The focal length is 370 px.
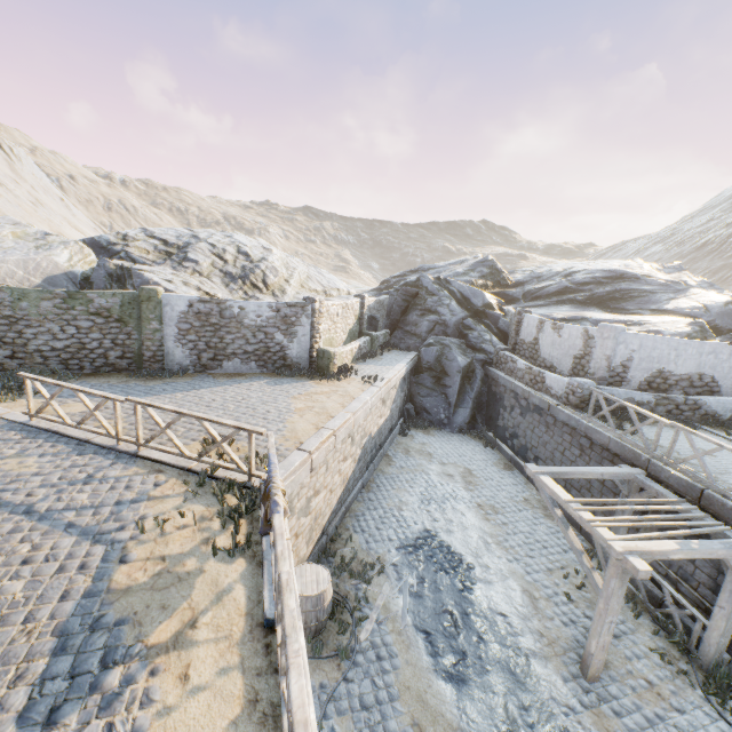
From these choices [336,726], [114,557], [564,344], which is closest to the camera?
[114,557]

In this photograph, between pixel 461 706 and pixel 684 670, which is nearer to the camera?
pixel 461 706

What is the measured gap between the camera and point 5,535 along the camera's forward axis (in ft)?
18.1

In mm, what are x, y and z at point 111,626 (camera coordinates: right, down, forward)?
(-2993, 3060, 4305)

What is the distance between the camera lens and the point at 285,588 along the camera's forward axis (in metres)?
3.58

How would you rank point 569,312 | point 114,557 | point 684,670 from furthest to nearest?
point 569,312
point 684,670
point 114,557

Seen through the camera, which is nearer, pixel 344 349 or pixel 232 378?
pixel 232 378

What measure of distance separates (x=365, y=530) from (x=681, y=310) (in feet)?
78.6

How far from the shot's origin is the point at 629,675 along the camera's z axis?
7531mm

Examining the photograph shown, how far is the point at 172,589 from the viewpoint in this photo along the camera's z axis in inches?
191

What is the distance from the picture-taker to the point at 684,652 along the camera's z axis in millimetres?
8039

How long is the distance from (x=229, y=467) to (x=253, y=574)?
2.68 metres

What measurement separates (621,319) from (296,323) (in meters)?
18.8

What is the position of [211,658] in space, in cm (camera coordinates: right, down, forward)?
(-171, 323, 404)

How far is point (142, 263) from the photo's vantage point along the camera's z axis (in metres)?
18.9

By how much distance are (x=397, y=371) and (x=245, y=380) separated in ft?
22.0

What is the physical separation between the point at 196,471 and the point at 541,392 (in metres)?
13.6

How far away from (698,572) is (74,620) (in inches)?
479

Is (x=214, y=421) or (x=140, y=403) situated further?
(x=140, y=403)

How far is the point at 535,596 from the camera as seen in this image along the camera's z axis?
365 inches

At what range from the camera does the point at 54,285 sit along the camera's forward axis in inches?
594

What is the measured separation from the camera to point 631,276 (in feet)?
86.8

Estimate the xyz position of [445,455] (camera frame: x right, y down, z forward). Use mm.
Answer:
(3577, 4040, 16469)
